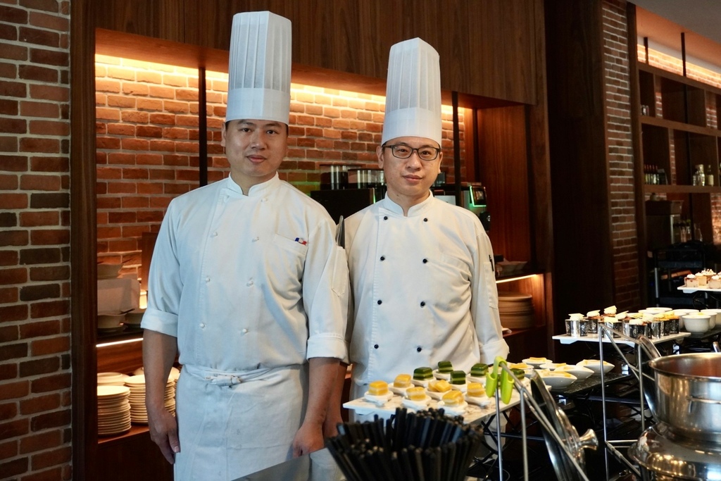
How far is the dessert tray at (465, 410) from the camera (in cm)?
160.2
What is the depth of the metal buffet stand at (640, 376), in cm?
162.2
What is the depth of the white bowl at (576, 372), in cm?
205.3
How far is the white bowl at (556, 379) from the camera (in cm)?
196.2
